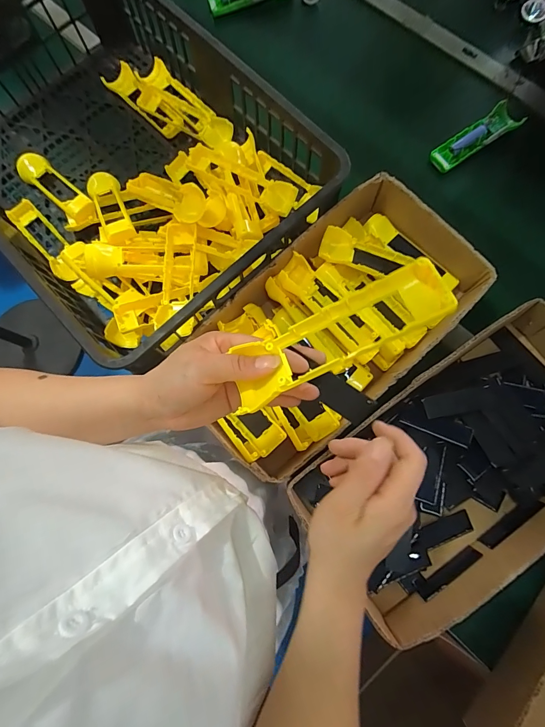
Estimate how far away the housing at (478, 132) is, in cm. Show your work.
Endpoints: (432, 165), (508, 114)
Physical size ~ 15.9 cm
Size in pixels = sqrt((508 - 432)**2 + (165 - 114)**2) = 92 px
Focal length ~ 360 px
Depth = focal length * physical size / size in pixels = 360 * 15.9 / 92 = 62.2 cm
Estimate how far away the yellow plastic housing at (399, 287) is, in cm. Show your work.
Endpoints: (237, 385), (452, 288)
Physical size ~ 16.8 cm
Size in pixels = sqrt((452 - 237)**2 + (385 - 288)**2) = 236 px
Depth = focal length * physical size / size in pixels = 360 * 16.8 / 236 = 25.6 cm
